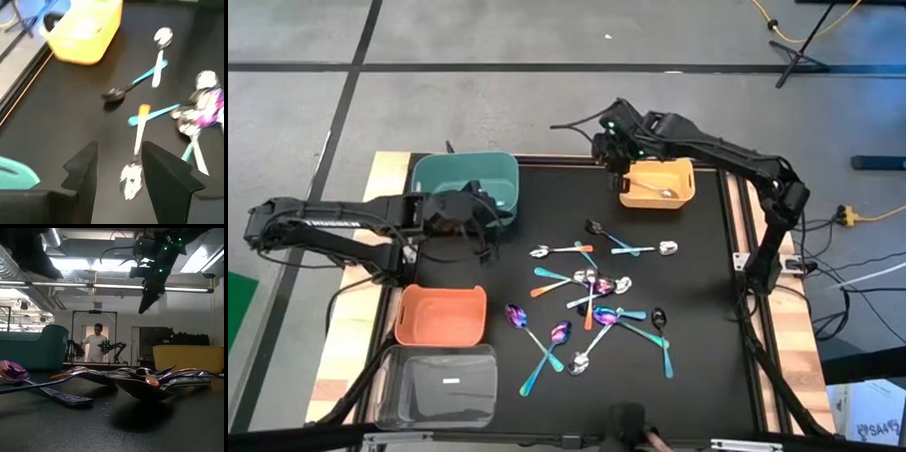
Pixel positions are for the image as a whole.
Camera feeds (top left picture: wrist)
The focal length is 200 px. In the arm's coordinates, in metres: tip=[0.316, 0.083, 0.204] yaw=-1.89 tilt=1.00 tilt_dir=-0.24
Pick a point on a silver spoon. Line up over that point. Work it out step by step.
Silver spoon: pixel (131, 180)
Going straight down, the gripper lands at: (126, 220)
Gap right in the picture ≈ 0.012 m
Gap up in the picture ≈ 0.053 m
Picture right, in the arm's axes = (cos(yaw), sin(yaw)) = (cos(-1.89), sin(-1.89)) = (-0.314, -0.949)
Picture up, in the arm's axes = (-sin(yaw), cos(yaw)) = (0.949, -0.314)
Move = gap right * picture right + gap up * picture up = 0.012 * (-0.314, -0.949) + 0.053 * (0.949, -0.314) = (0.047, -0.028) m
Goal = tip + move = (0.316, 0.083) + (0.047, -0.028) = (0.363, 0.055) m
Distance to move = sqrt(0.047^2 + (-0.028)^2) = 0.055 m
Lined up to begin with (within 0.02 m)? 0.055 >= 0.02, so no
